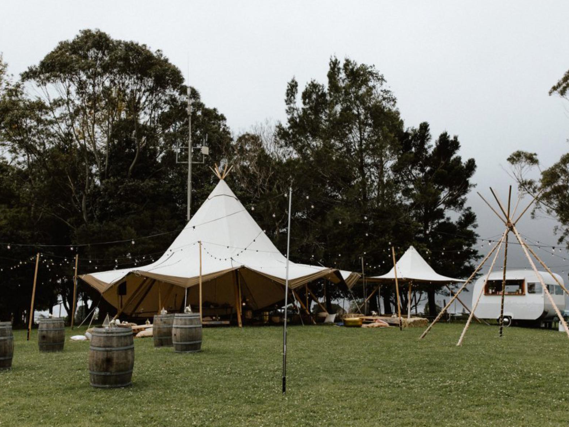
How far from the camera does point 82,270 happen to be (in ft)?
89.1

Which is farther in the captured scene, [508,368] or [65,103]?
[65,103]

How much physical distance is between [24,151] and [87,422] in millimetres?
27928

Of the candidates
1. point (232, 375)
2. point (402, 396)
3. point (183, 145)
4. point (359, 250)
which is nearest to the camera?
point (402, 396)

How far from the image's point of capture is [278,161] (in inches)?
1159

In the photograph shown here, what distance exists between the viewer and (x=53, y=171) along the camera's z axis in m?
30.3

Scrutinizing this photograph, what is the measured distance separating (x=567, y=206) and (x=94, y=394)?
98.5ft

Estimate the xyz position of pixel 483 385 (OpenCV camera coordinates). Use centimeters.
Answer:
(279, 240, 748)

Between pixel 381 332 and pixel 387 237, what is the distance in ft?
32.5

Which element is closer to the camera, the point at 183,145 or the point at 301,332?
the point at 301,332

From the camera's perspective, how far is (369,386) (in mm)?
7540

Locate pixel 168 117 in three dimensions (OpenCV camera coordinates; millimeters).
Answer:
(-6661, -5520, 30883)

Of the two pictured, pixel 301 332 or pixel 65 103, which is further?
pixel 65 103

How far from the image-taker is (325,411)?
6.14m

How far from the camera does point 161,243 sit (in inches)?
1094

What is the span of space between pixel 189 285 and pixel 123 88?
51.9ft

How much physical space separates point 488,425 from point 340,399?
184 centimetres

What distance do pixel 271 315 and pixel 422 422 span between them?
53.8 feet

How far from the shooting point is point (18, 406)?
6.46 meters

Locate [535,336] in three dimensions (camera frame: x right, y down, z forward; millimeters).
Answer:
(7333, 3583, 15643)

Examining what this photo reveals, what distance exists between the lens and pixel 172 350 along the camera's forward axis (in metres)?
11.9

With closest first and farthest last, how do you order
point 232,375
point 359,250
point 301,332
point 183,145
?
point 232,375 → point 301,332 → point 359,250 → point 183,145

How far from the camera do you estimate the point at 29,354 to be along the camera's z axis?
1169cm
